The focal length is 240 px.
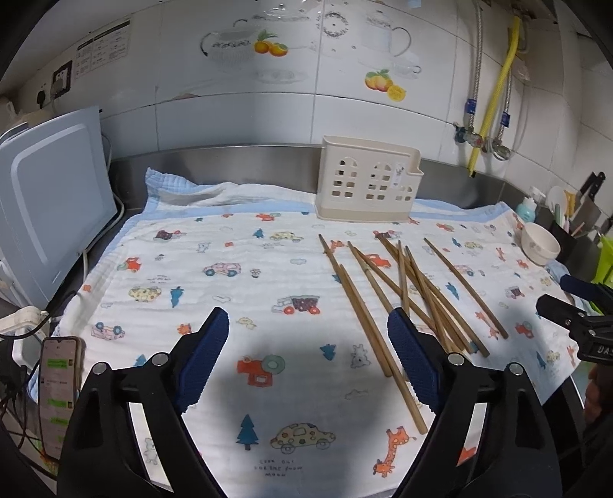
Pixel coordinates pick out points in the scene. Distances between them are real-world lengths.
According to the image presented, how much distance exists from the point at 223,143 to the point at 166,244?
0.771 ft

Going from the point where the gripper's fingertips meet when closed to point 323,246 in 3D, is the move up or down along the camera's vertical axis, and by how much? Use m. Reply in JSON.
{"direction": "up", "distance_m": 0.036}

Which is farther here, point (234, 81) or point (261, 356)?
point (234, 81)

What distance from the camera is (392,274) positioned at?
320 mm

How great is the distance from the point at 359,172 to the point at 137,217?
0.436m

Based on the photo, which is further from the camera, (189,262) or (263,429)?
(189,262)

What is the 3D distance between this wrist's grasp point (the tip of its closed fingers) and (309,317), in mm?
127

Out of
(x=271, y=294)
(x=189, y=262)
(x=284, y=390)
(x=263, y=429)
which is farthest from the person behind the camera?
(x=189, y=262)

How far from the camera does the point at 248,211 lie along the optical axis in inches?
16.76

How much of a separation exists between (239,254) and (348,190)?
21.0 centimetres

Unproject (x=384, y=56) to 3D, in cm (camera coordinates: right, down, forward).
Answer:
(15.8, -39.7, 35.2)

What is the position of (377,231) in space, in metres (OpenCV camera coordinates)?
(0.123, -0.030, 0.410)

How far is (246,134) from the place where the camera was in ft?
1.392

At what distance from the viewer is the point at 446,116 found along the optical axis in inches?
17.39

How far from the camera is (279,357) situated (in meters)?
0.208

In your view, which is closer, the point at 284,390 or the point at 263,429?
the point at 263,429

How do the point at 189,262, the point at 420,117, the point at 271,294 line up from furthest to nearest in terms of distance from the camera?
the point at 420,117 → the point at 189,262 → the point at 271,294

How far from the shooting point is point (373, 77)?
381 millimetres

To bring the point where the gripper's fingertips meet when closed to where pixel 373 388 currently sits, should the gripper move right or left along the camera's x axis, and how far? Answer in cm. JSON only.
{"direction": "right", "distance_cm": 6.1}

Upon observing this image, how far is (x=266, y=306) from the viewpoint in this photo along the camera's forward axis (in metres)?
0.258

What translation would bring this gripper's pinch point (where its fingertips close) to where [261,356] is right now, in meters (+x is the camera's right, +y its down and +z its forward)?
(-0.045, 0.069, 0.076)

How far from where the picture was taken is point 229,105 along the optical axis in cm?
38.2

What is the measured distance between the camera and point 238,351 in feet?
0.679

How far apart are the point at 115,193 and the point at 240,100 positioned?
35.4 centimetres

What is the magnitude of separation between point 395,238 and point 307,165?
222mm

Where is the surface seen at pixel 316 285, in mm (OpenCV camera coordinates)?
(9, 47, 292)

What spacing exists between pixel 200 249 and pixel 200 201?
0.151 metres
